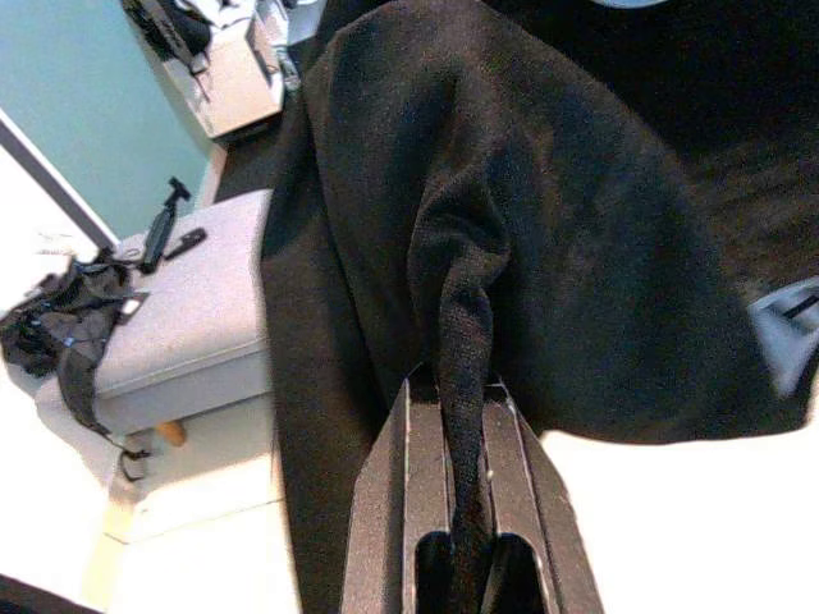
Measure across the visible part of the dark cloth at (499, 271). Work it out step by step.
Physical size ≈ 10.8 cm
Edges: (275, 388), (683, 177)
Size in the image = √((683 - 275)² + (388 - 177)²) = 459 px
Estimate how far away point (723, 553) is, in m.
0.784
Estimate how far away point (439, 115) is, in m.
0.111
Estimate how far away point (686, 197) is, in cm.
10.5
